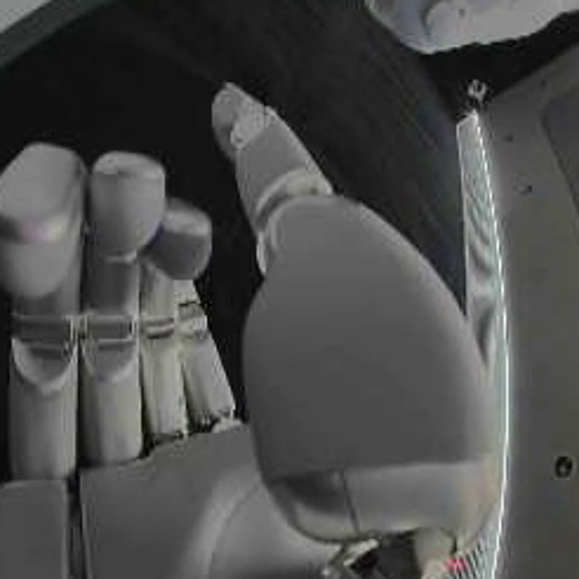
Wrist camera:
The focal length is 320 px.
> depth of point (20, 10)
(in m) Leave out the unit.
0.13
> What's the straight distance from point (408, 154) over to point (478, 116), in m? Leave out the unit.
1.37
> Check: point (408, 154) nearer than 2.5 m to camera? Return a boolean.
True
